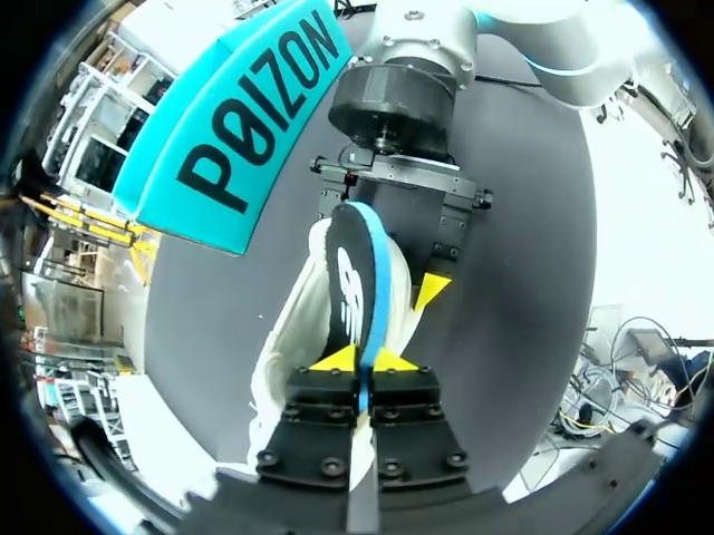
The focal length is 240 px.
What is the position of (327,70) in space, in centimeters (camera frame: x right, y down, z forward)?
(-5.2, -30.0, 27.4)

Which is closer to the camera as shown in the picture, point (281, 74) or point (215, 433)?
point (281, 74)

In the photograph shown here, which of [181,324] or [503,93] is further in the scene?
[181,324]

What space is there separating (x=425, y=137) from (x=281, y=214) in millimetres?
205

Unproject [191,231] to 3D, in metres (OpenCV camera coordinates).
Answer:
(-0.174, -0.032, 0.195)

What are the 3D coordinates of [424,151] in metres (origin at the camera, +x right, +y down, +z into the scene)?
(0.041, -0.072, 0.137)

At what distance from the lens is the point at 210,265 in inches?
11.73

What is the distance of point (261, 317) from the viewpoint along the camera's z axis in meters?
0.254

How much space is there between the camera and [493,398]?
0.554 ft

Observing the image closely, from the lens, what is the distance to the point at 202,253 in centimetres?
30.9

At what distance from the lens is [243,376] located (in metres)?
0.249

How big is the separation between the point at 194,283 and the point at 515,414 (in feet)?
1.498

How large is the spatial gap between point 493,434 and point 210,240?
0.363 m

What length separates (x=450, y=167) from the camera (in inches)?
5.63

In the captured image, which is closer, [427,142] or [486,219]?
[427,142]

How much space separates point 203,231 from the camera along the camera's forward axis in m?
0.210

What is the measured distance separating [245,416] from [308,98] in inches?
17.74

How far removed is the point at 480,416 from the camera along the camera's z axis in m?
0.168

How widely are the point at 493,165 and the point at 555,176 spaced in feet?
0.265

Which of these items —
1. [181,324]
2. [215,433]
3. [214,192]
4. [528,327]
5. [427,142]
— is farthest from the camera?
[181,324]

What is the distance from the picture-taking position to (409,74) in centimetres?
8.9

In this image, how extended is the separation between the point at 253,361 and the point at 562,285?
0.353 m

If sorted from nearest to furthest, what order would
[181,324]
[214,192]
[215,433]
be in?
[214,192], [215,433], [181,324]
